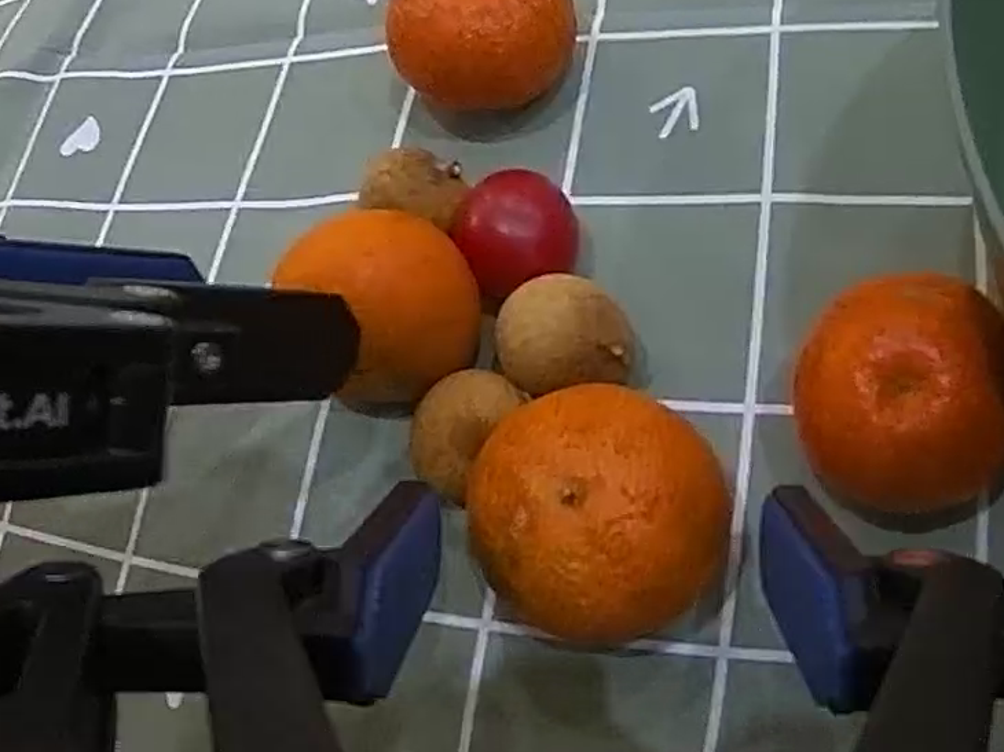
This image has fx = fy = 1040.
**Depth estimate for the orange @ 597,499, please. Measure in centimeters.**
Around 16.7 centimeters

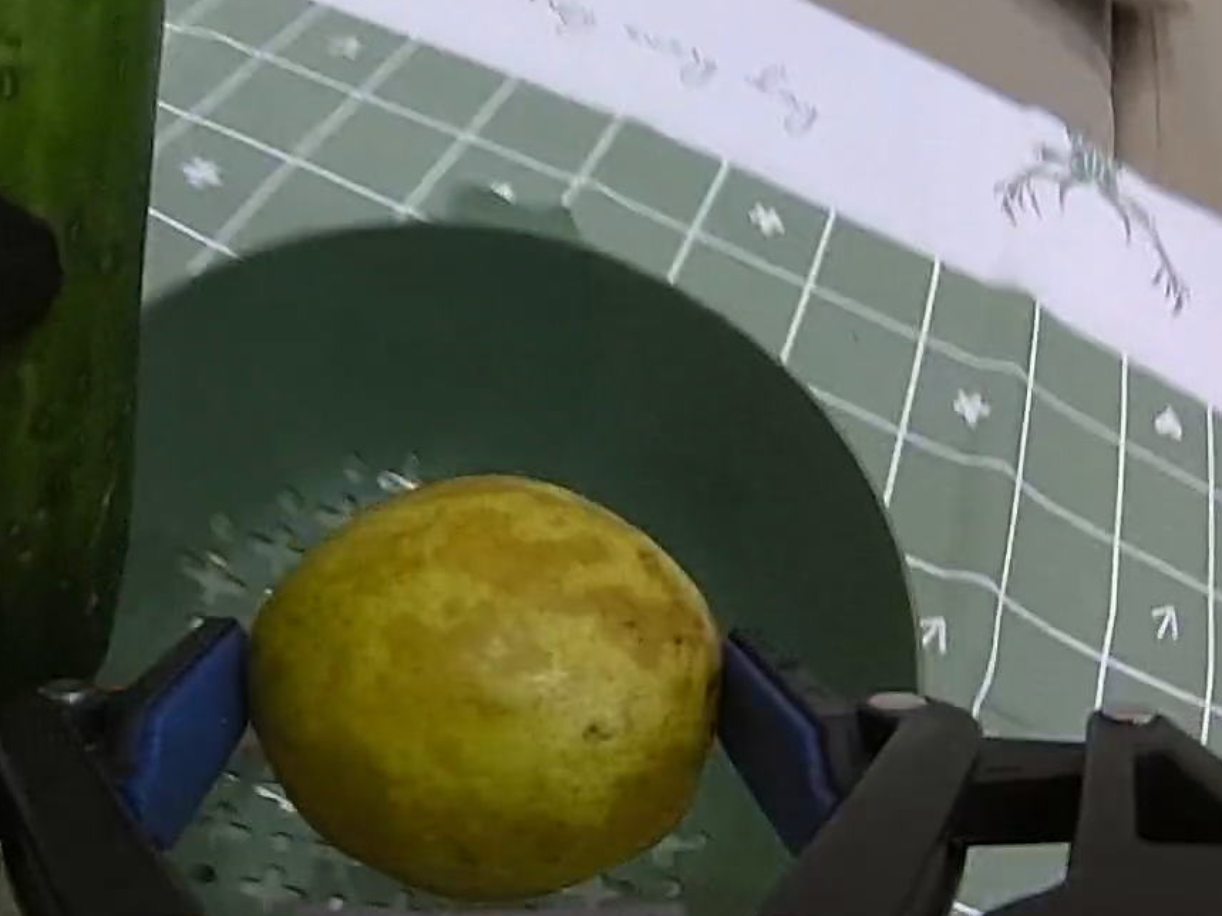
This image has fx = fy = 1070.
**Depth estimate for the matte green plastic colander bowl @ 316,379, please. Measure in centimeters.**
Around 27.0 centimeters

